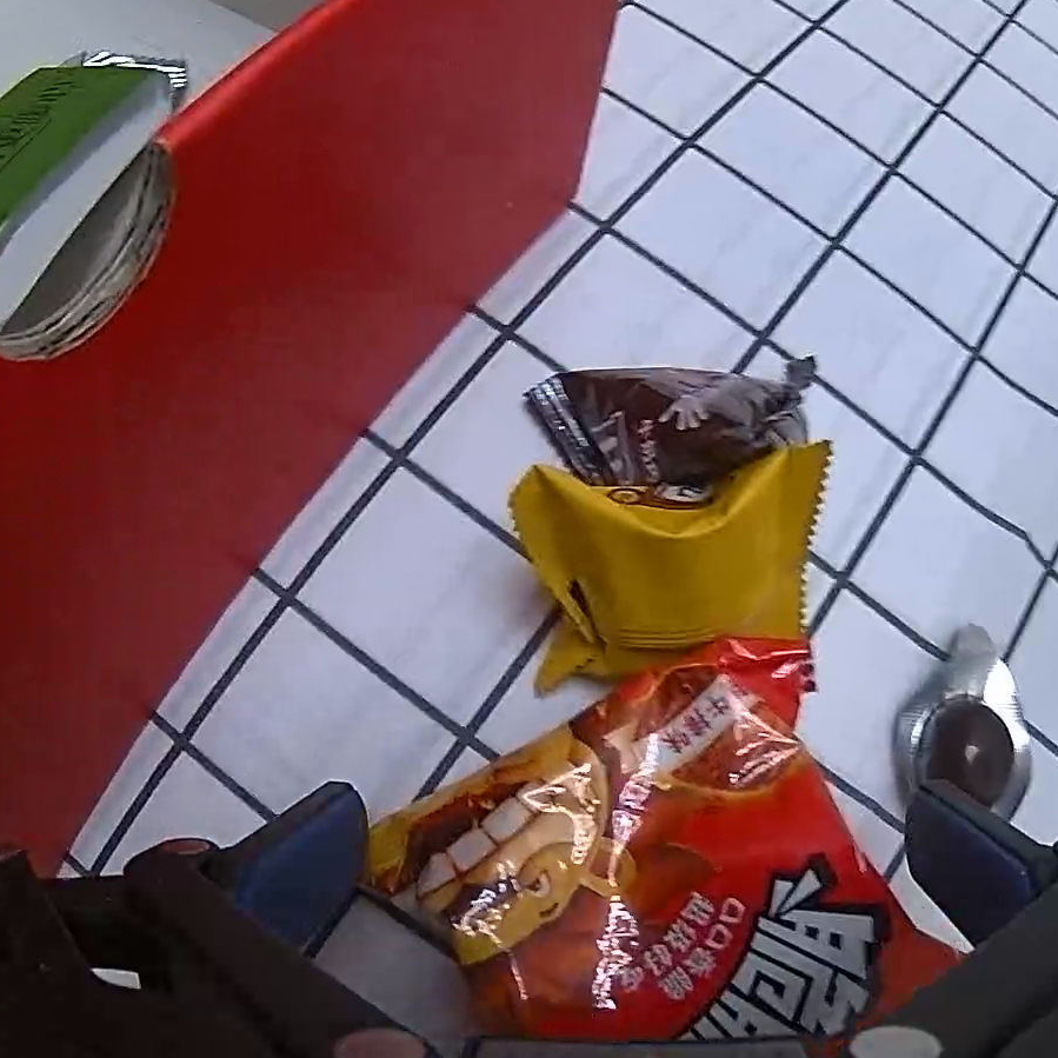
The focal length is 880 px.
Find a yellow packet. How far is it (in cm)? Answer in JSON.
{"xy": [664, 570], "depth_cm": 14.6}
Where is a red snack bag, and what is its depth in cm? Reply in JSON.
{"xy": [651, 873], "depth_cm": 14.3}
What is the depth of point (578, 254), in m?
0.201
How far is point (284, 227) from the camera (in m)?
0.104
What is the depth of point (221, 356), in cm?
11.1
